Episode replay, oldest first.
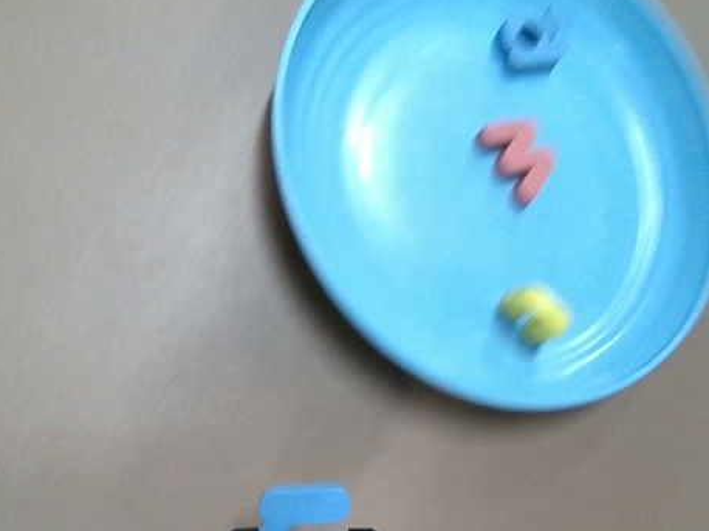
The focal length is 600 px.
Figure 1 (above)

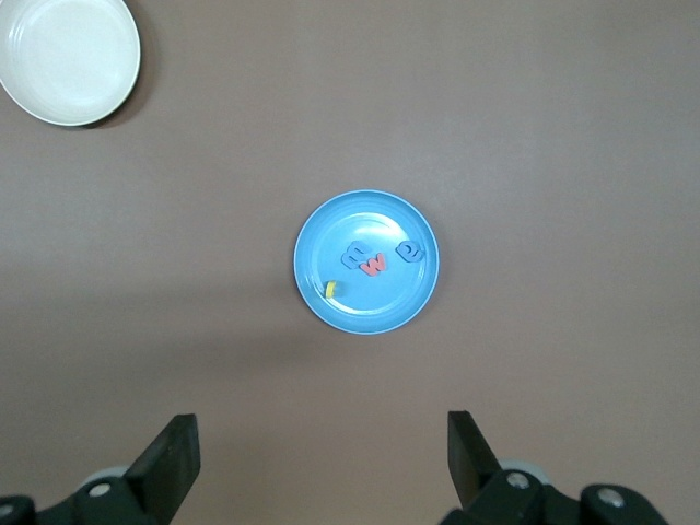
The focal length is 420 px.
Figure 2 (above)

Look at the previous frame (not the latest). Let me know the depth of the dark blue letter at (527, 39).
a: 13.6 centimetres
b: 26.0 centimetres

b

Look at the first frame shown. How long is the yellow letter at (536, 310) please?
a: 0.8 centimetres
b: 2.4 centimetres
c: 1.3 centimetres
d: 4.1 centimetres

b

